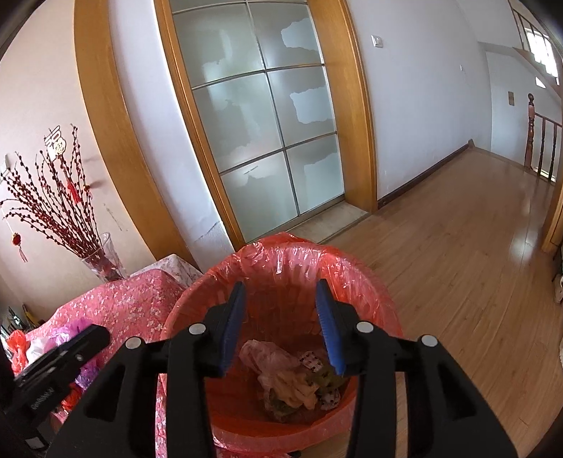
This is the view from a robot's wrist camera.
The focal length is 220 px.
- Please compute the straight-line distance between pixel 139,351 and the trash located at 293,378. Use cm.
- 39.1 cm.
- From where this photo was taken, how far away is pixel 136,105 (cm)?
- 59.7 cm.
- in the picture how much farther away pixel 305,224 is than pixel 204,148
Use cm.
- 77.9 cm.
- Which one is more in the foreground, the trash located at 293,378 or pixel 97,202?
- The trash located at 293,378.
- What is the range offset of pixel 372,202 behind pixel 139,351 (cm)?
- 139.5 cm.
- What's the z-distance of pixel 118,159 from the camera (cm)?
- 63.2 cm.
